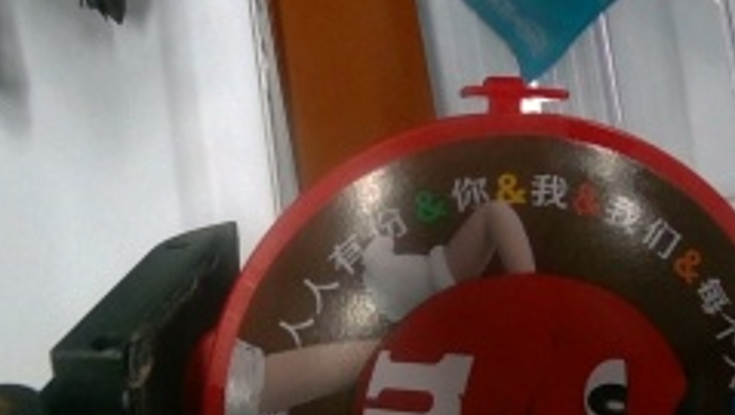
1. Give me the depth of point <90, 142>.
10.4 inches from the camera.
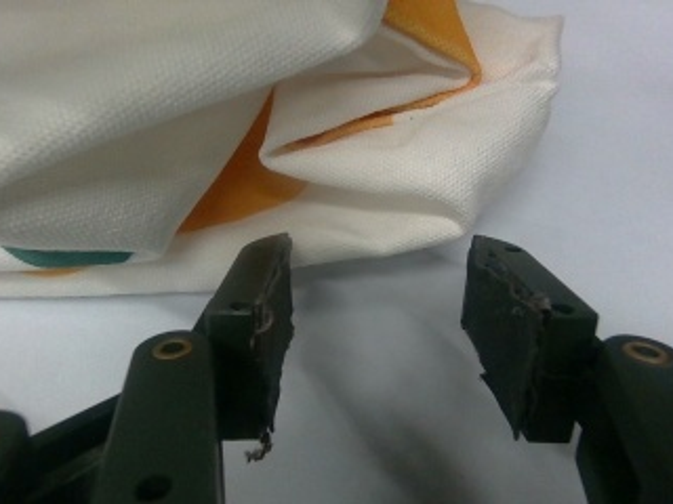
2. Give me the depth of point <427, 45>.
4.2 inches from the camera.
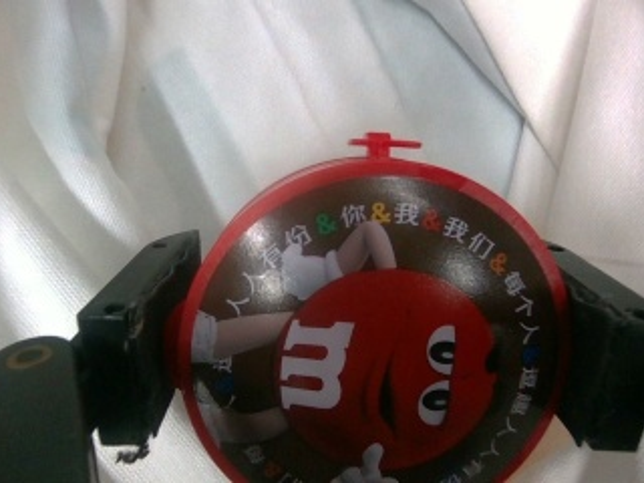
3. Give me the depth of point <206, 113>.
6.7 inches from the camera.
